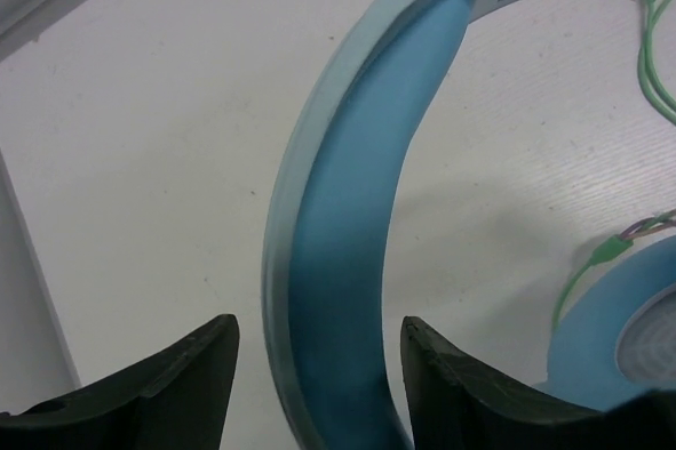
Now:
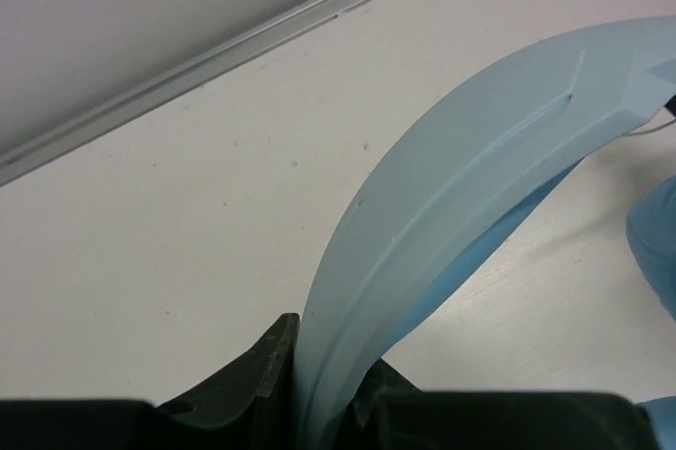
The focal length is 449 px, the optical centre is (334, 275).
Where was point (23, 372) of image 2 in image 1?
[94, 255]
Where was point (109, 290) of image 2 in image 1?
[183, 158]
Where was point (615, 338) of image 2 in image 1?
out of view
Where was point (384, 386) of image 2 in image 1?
on the gripper
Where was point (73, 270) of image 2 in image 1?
[142, 130]
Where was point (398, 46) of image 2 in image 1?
out of view
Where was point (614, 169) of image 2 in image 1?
out of view
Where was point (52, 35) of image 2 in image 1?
out of view
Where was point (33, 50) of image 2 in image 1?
out of view
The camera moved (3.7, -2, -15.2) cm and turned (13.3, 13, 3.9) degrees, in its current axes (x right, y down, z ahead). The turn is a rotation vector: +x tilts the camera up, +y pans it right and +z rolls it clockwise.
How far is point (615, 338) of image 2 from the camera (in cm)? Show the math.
Match in image 1: out of view, so can't triangulate
Estimated depth ~ 48.3 cm
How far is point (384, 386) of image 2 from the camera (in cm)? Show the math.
Match in image 1: it moves with the camera, so can't triangulate
Estimated depth ~ 8.5 cm
